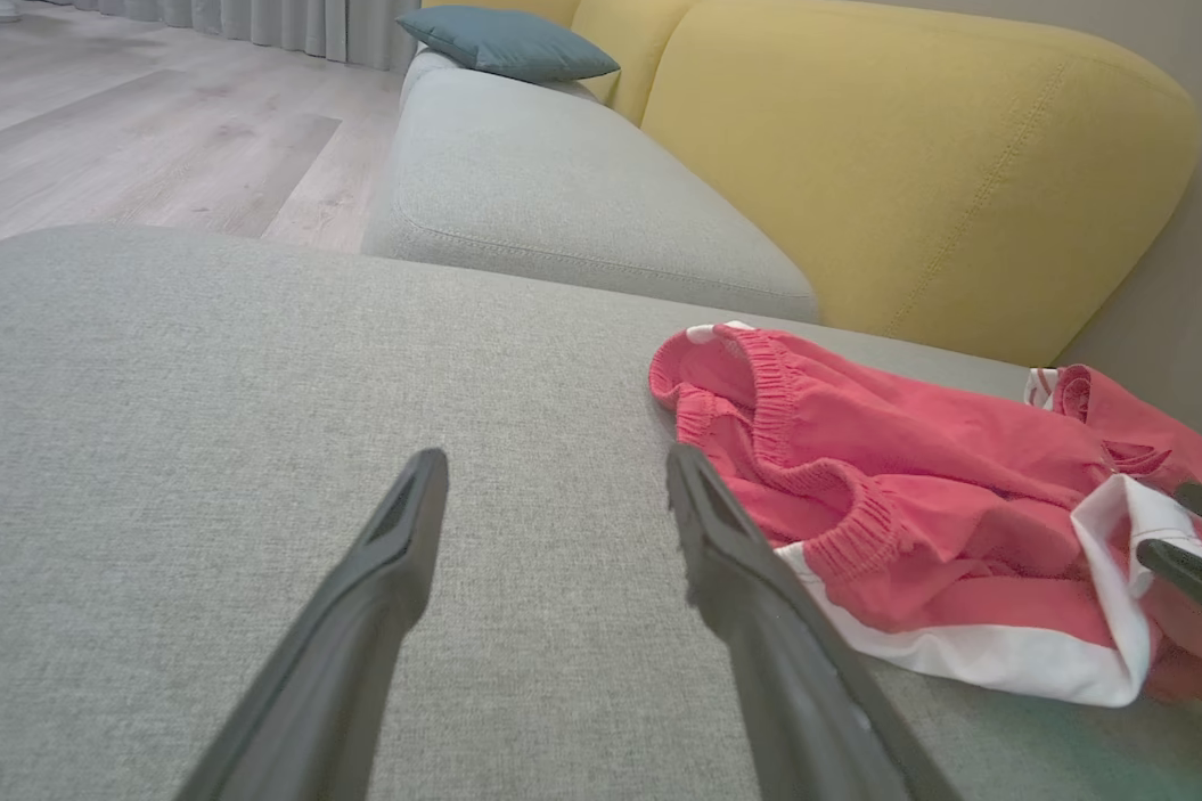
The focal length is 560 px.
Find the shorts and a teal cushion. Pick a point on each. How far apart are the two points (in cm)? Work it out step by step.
Shorts: at (883, 436), depth: about 24.5 cm
Teal cushion: at (509, 42), depth: about 146.0 cm
Gap across the image: about 103.3 cm
Depth gap = 146.0 - 24.5 = 121.5 cm
Distance = sqrt(gap across the image^2 + depth gap^2) = sqrt(103.3^2 + 121.5^2) = 159.5 cm
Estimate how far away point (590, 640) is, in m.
0.190
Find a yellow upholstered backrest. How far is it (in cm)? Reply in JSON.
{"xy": [918, 150], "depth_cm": 64.1}
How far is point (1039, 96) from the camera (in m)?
0.540
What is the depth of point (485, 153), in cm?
73.0
